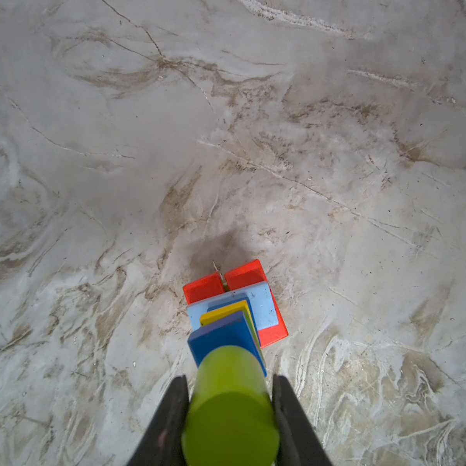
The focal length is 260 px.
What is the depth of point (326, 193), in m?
0.252
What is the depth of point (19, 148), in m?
0.251
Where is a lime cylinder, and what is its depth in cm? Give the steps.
Pixel: (229, 434)
Edges: (189, 405), (271, 405)
Size in the image = 271 - 189 = 82 px
Real size ≈ 2.5 cm
Distance from the camera = focal length · real size / size in the image = 260 · 2.5 / 82 = 7.9 cm
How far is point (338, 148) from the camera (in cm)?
25.4
